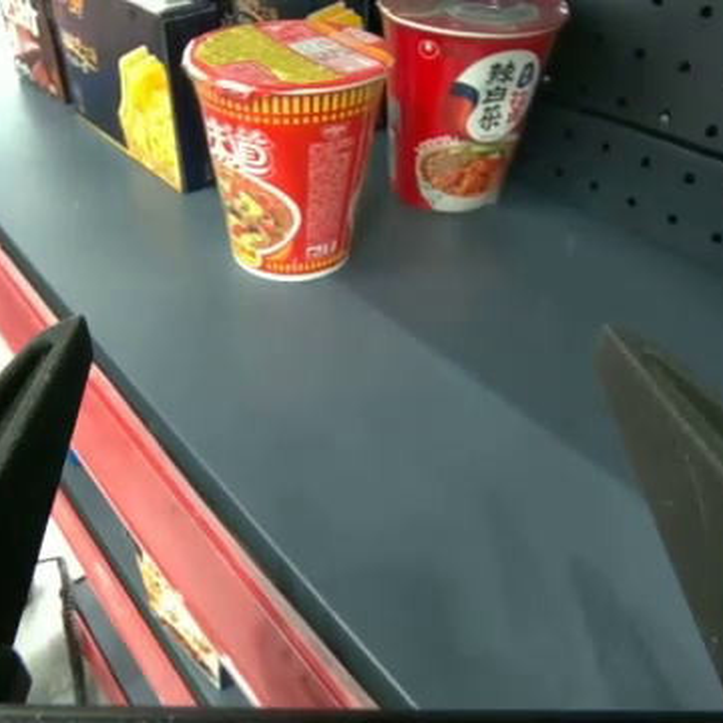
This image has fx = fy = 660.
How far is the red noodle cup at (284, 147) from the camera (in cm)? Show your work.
Actual size ≈ 8.3 cm
Endpoints: (207, 130), (365, 165)
Size in pixels = √((365 - 207)² + (165 - 130)²) = 162 px
Depth = focal length × actual size / size in pixels = 660 × 8.3 / 162 = 33.8 cm
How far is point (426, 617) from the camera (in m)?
0.23
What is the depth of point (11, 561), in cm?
8.7
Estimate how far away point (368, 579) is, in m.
0.24
